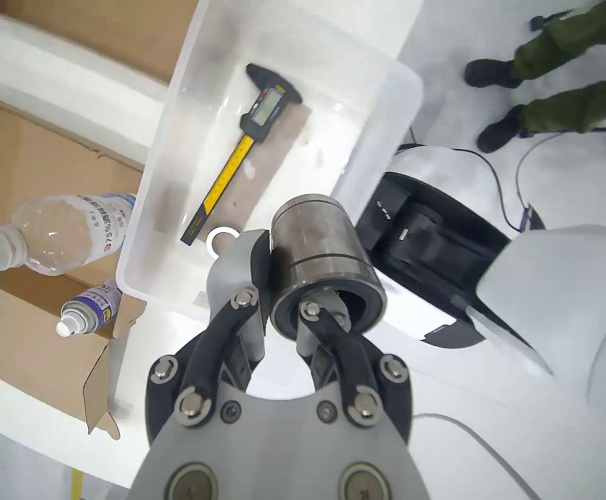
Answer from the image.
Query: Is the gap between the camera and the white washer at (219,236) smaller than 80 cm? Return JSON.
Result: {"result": true}
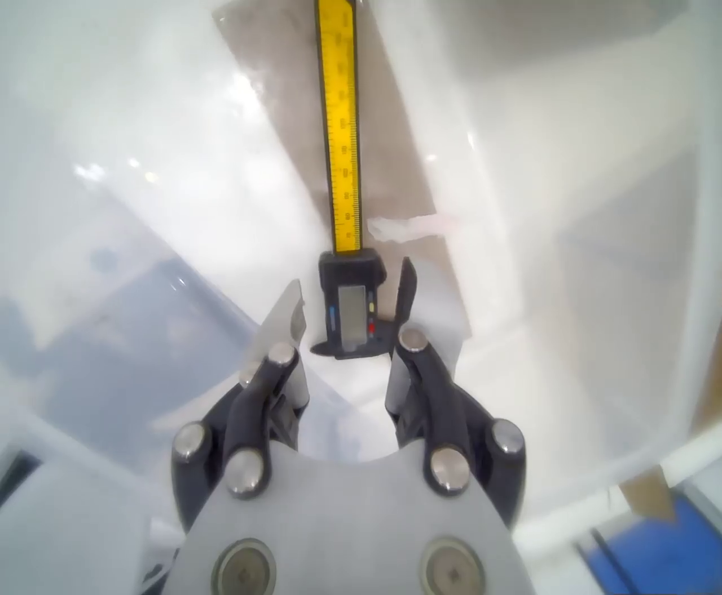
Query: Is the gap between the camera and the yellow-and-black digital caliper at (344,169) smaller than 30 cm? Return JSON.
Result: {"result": true}
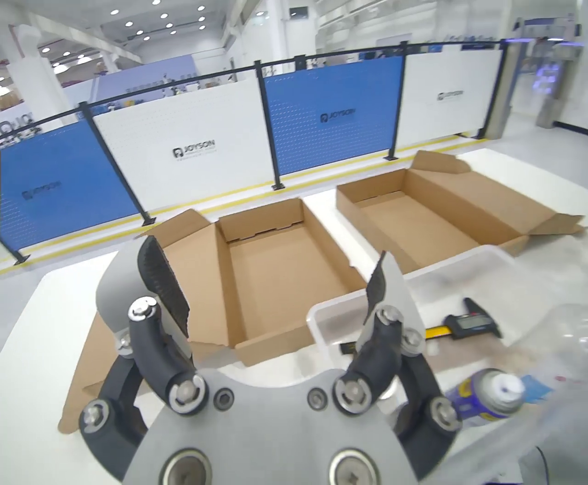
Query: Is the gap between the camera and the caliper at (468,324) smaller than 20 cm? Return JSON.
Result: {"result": false}
